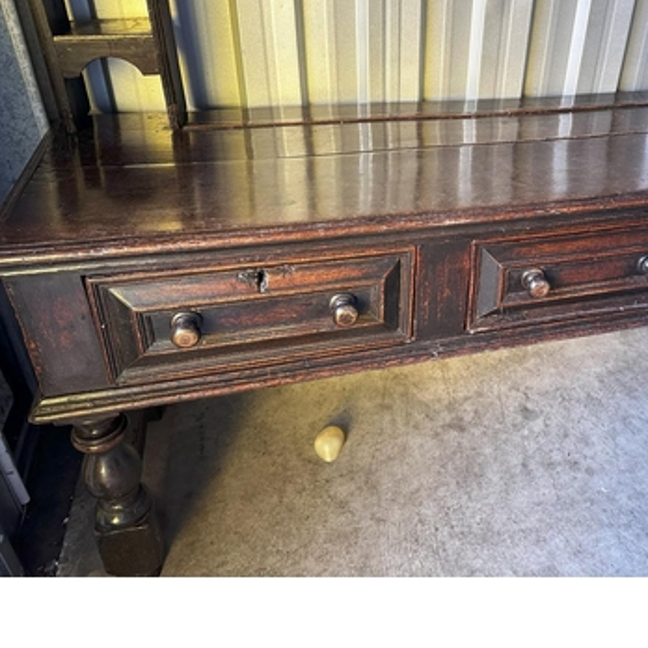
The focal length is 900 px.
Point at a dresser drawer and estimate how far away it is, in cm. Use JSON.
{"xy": [250, 313], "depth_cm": 134.1}
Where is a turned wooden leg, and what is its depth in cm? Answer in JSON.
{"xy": [120, 498], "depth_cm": 148.6}
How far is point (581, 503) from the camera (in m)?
1.800
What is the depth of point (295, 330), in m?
1.370
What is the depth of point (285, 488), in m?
1.782
